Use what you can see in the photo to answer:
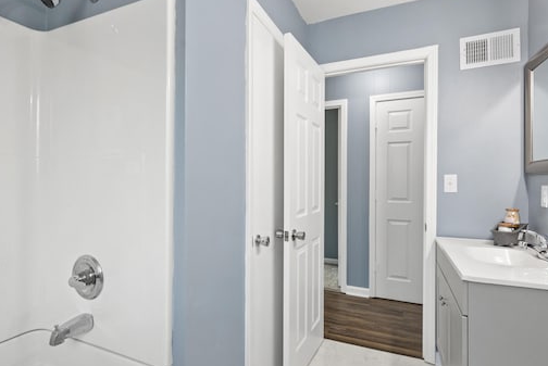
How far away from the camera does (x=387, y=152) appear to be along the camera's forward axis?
344cm

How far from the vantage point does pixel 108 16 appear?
1.25 meters

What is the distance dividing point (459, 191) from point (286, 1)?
67.5 inches

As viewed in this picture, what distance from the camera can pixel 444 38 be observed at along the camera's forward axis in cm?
230

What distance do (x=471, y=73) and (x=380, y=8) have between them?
795 mm

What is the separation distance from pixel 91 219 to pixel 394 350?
2.25 m

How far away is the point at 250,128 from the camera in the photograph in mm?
1597

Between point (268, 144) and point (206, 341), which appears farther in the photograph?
point (268, 144)

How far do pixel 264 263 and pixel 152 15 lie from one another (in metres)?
1.28

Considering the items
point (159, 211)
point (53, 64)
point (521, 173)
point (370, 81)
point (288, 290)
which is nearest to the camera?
point (159, 211)

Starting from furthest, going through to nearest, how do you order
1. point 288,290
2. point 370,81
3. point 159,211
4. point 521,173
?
1. point 370,81
2. point 521,173
3. point 288,290
4. point 159,211

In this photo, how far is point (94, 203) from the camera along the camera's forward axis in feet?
4.19

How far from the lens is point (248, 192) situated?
5.17ft

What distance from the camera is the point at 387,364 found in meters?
2.22

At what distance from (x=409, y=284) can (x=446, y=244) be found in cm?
149

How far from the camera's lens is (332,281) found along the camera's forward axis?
4.05 m

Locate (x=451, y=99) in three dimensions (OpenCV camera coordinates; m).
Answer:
(1.19, -0.56, 2.27)

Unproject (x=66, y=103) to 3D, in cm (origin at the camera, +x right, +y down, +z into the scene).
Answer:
(-91, -35, 134)

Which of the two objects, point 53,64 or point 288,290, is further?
point 288,290

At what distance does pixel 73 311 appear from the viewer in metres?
1.32

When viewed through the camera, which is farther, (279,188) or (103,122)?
(279,188)

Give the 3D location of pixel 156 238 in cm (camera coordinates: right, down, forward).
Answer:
(-44, 21, 116)

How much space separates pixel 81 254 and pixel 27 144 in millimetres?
567
